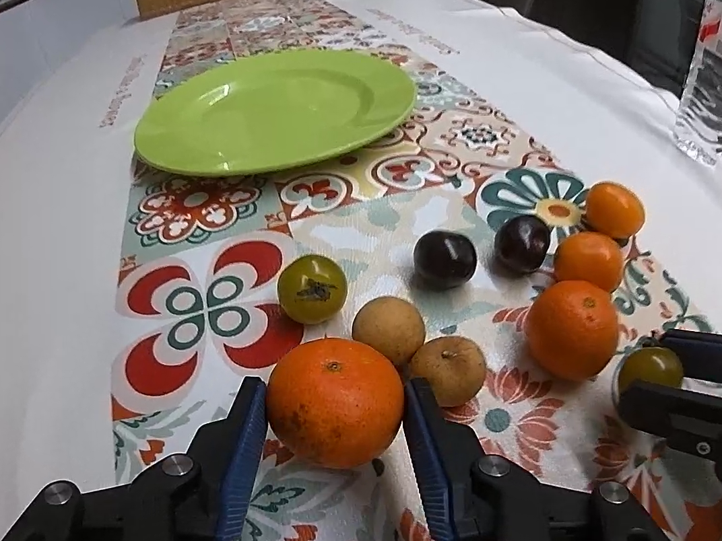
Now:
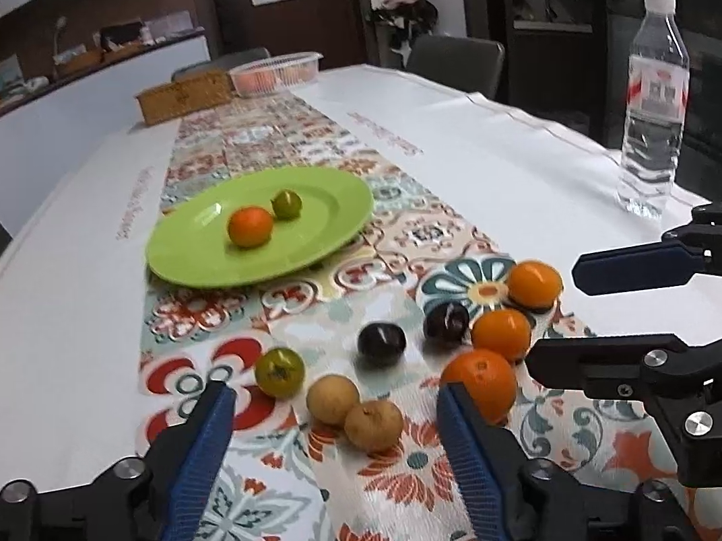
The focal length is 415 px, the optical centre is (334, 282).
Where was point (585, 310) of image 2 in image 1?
[661, 249]
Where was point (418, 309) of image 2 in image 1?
[481, 220]
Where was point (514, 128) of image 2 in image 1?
[555, 47]
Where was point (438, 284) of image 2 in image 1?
[500, 194]
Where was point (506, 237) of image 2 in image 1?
[567, 154]
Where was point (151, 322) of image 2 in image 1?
[136, 221]
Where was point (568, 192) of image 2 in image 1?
[622, 119]
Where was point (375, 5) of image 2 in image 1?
out of view
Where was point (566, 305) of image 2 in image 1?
[640, 242]
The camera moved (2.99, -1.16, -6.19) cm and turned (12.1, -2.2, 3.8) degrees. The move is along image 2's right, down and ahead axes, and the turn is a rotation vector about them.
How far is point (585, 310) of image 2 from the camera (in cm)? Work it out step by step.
Same point in image 1: (661, 249)
Lens distortion: too large to triangulate
Estimated depth: about 24.4 cm
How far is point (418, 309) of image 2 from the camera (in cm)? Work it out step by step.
Same point in image 1: (481, 220)
Lens distortion: too large to triangulate
Estimated depth: about 27.3 cm
